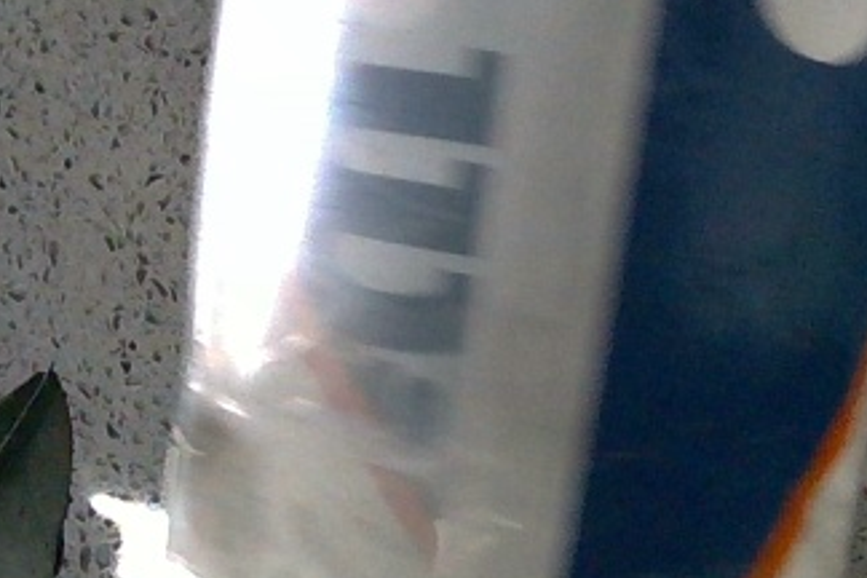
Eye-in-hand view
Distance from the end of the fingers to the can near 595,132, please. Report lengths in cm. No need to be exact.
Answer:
It measures 4 centimeters.
